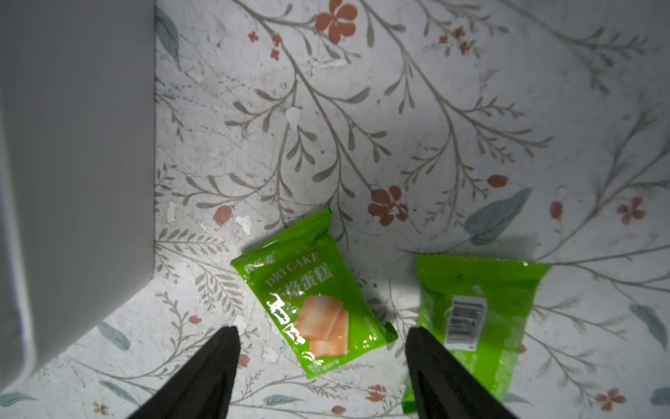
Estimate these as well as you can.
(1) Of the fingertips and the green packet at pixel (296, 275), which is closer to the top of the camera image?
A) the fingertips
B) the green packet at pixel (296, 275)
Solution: B)
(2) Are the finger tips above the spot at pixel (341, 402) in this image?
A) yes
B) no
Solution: A)
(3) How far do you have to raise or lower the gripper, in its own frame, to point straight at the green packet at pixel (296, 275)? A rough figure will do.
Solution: Up: 13 millimeters.
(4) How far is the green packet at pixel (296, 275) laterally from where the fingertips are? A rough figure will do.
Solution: Left: 13 millimeters.
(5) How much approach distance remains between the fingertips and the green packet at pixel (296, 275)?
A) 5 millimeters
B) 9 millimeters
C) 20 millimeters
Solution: C)
